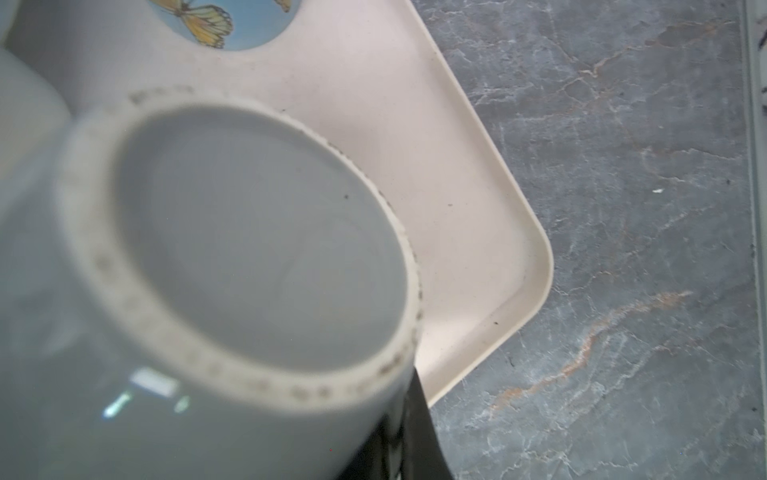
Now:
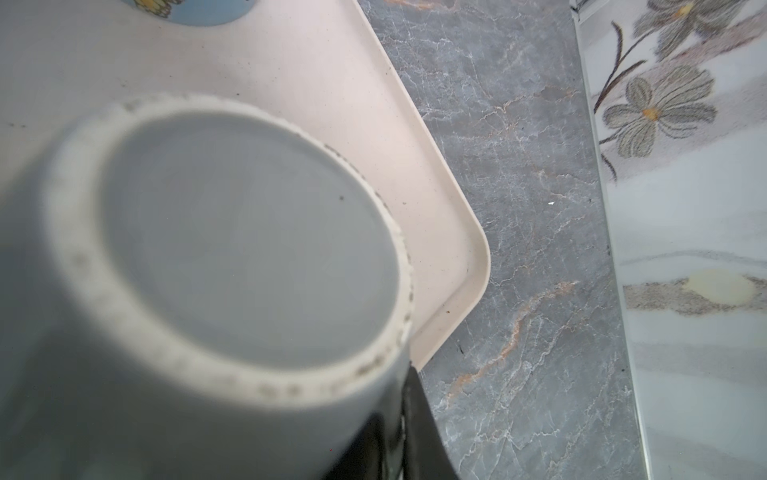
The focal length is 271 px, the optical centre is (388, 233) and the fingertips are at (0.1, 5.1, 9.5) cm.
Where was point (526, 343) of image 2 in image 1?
[599, 363]
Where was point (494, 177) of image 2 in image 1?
[572, 163]
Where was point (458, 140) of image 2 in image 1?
[524, 122]
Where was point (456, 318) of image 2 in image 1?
[506, 330]
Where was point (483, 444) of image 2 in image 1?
[531, 461]
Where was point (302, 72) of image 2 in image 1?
[342, 75]
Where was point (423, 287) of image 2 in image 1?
[467, 295]
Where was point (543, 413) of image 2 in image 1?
[615, 442]
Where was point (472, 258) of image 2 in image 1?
[532, 263]
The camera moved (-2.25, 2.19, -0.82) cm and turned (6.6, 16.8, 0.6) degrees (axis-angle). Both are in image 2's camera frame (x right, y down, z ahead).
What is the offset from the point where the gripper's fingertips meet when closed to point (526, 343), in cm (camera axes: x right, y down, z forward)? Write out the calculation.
Same point in image 1: (599, 363)
Lens distortion: small
Corrected for the turn = (599, 363) rotated by (-6.6, -16.8, -0.6) degrees = (502, 377)
Shift in y = 377 - 343 = 34 px
Pixels from centre = 377 - 233 = 144 px
Depth = (focal length * move down - pixels from centre * move ahead) / shift = (271 * 2.19 - 144 * (-0.82)) / 34 = (593.49 - (-118.08)) / 34 = 711.57 / 34 = 20.9 cm
Right of the camera ~ 10.6 cm
Down from the camera ~ 8.0 cm
Offset = (right, down, depth) - fingertips = (10.6, 8.0, 20.9) - (0.1, 5.1, 9.5) = (10.5, 2.9, 11.4) cm
If I closed now, would that point be between the fingertips? no
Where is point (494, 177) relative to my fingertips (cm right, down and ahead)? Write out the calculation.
Same point in image 1: (572, 163)
Lens distortion: small
Corrected for the turn = (572, 163) rotated by (-6.6, -16.8, -0.6) degrees = (470, 201)
Shift in x = 470 - 494 = -24 px
Pixels from centre = 470 - 388 = 82 px
Depth = (focal length * move right - pixels from centre * move ahead) / shift = (271 * (-2.25) - 82 * (-0.82)) / (-24) = (-609.75 - (-67.24)) / (-24) = -542.51 / (-24) = 22.6 cm
Right of the camera ~ 8.8 cm
Down from the camera ~ -4.3 cm
Offset = (right, down, depth) - fingertips = (8.8, -4.3, 22.6) - (0.1, 5.1, 9.5) = (8.7, -9.4, 13.1) cm
If I closed now, would that point be between the fingertips? no
